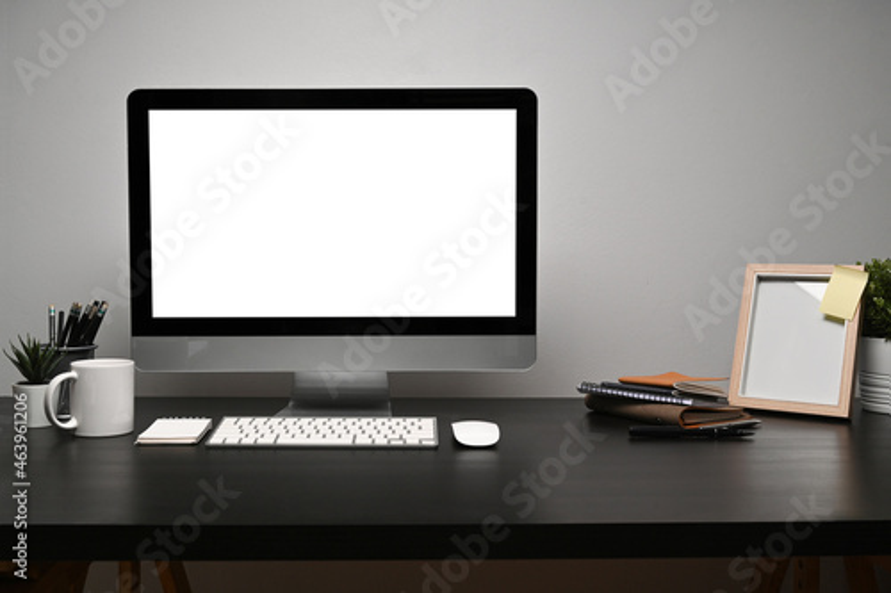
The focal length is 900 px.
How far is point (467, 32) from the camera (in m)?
1.396
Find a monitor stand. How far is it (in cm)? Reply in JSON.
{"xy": [339, 394], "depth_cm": 123.9}
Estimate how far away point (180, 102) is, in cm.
118.7
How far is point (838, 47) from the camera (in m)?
1.419
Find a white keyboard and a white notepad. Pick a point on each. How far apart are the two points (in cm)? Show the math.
White keyboard: pixel (326, 431), depth ≈ 107.4 cm
White notepad: pixel (173, 431), depth ≈ 108.0 cm
Difference across the image ≈ 18.5 cm
Depth difference = 108.0 − 107.4 = 0.6 cm
Straight-line distance = √(difference across the image² + depth difference²) = √(18.5² + 0.6²) = 18.5 cm
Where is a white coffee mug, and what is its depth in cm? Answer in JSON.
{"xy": [97, 398], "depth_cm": 109.2}
